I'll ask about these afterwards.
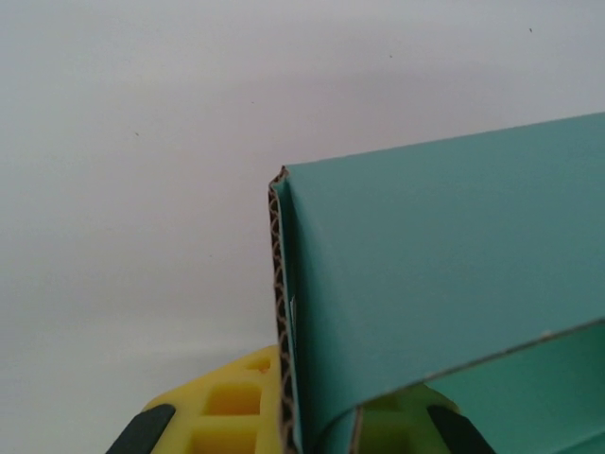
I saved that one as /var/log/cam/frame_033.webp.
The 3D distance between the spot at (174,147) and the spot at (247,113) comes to 5 centimeters.
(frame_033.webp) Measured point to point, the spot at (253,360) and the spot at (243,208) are 15 centimeters apart.
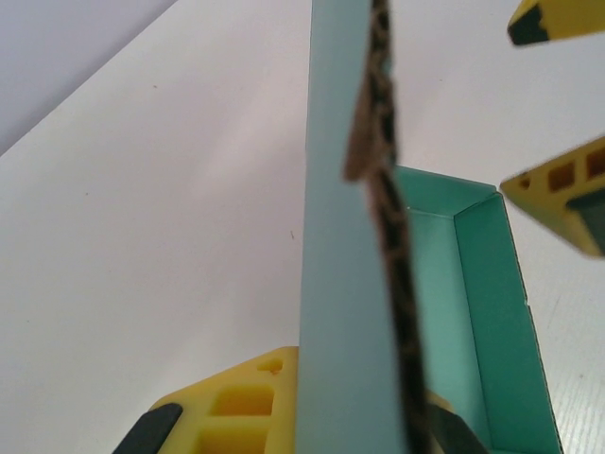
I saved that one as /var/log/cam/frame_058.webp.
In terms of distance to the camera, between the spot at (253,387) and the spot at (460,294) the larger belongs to the spot at (460,294).
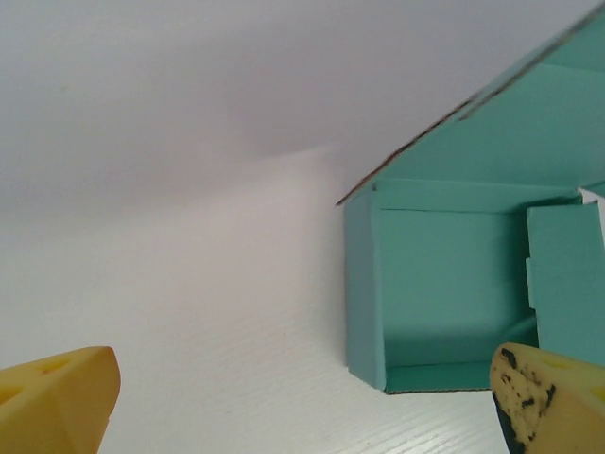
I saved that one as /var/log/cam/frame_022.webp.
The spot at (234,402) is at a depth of 20 centimeters.
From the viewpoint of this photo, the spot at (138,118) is 22 centimeters away.
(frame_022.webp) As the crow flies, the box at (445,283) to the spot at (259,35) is 20 centimeters.
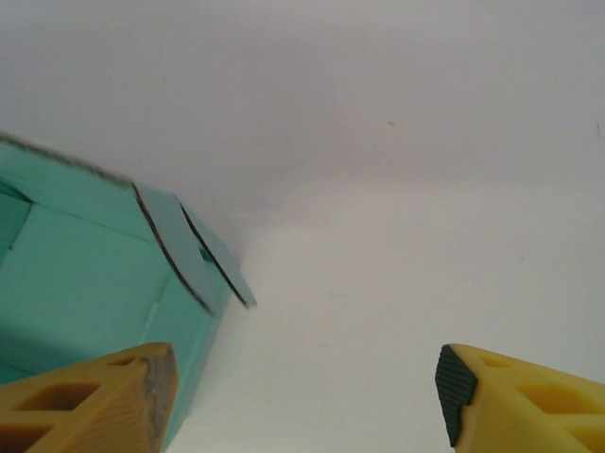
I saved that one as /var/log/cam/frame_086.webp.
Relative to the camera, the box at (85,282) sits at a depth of 23 centimeters.
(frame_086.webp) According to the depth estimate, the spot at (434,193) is 26 centimeters from the camera.
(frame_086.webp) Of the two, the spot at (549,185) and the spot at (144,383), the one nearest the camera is the spot at (144,383).
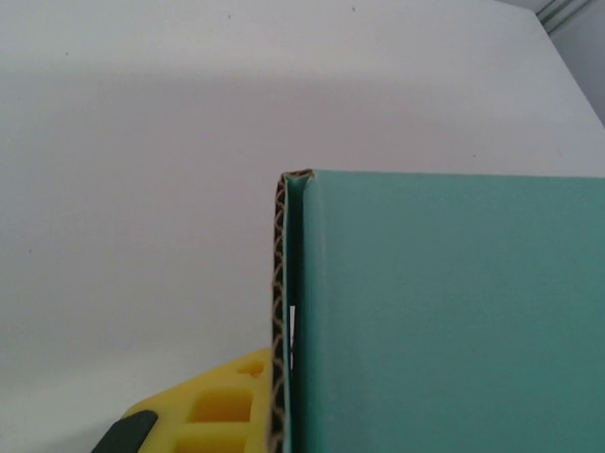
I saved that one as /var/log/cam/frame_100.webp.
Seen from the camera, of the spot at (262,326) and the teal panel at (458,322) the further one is the spot at (262,326).
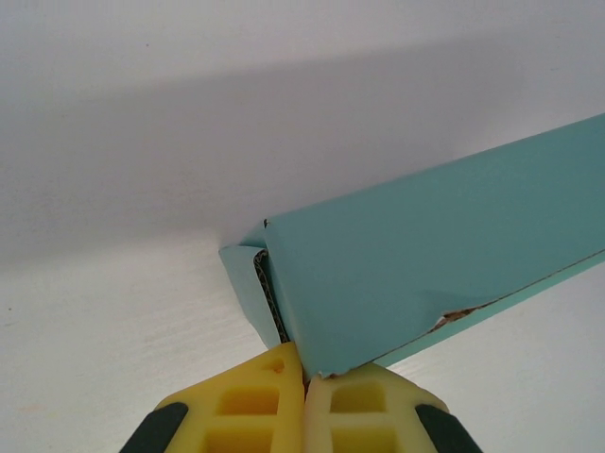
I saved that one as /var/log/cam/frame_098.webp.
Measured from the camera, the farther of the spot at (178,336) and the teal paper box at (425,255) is the spot at (178,336).
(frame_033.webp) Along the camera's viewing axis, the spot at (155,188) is 22 centimeters out.
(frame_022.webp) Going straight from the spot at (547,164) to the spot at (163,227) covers 21 centimeters.
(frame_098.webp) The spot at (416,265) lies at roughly 9 centimeters from the camera.
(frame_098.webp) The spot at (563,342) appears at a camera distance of 24 centimeters.
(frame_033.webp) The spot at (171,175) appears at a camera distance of 23 centimeters.
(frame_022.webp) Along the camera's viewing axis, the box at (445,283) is 24 centimeters out.
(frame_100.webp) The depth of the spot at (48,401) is 15 centimeters.
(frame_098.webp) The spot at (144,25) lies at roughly 17 centimeters from the camera.
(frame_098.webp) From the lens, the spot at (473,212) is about 10 centimeters away.
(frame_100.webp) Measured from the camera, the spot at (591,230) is 8 centimeters away.
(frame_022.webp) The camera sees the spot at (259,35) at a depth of 24 centimeters.
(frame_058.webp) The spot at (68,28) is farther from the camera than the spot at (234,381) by 29 centimeters.
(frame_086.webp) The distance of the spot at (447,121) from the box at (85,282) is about 27 centimeters.
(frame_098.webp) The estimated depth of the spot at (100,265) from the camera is 17 centimeters.
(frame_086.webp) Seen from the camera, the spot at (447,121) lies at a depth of 27 centimeters.
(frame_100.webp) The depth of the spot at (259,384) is 7 centimeters.
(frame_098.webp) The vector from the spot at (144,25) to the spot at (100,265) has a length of 11 centimeters.
